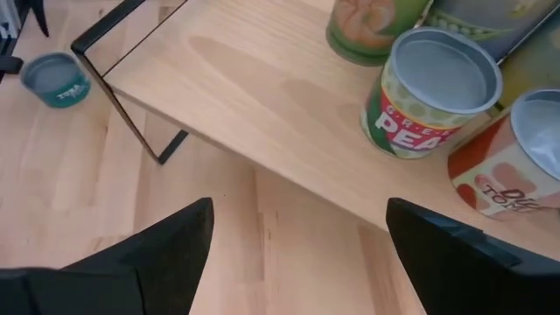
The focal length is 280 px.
Would a rightward sideways sweep of the gripper, in the camera's view, be the direction that could clip the green-dotted can @ (x=368, y=22)?
Answer: yes
Moving at the same steady speed straight from the camera, which could the gripper reach first, the blue-lidded can @ (x=53, y=77) or the green-dotted can @ (x=368, y=22)?
Answer: the green-dotted can
If the image is rotated 180 degrees, which side of the green-dotted can @ (x=368, y=22) does the blue-lidded can @ (x=53, y=77) end up on: right or left?
Answer: right
